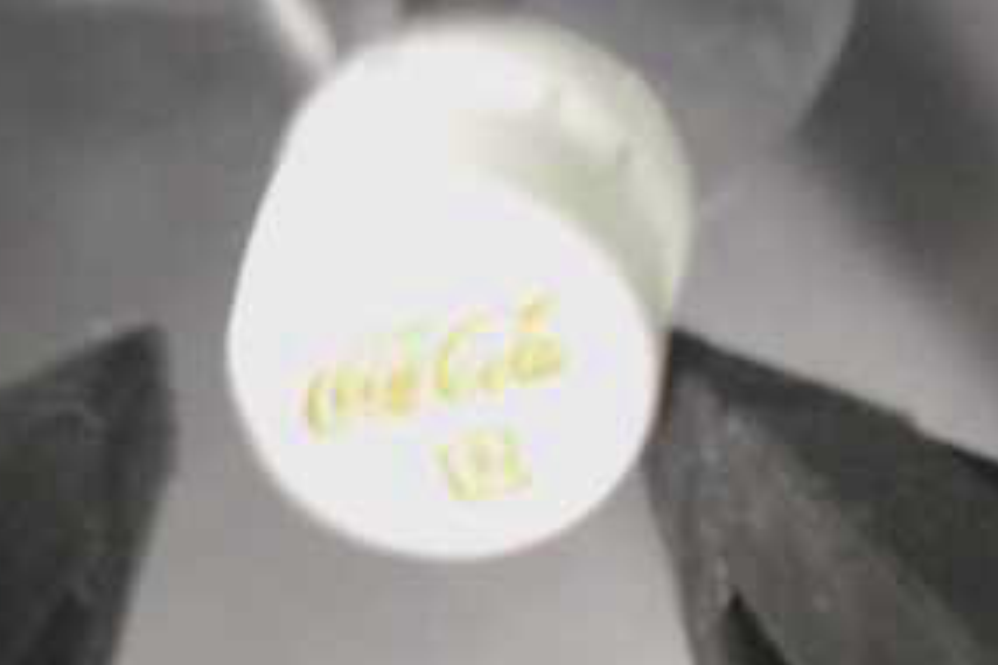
Q: Would you mind estimating how wide the bottle cap is? Measure in meters.
A: 0.033m.
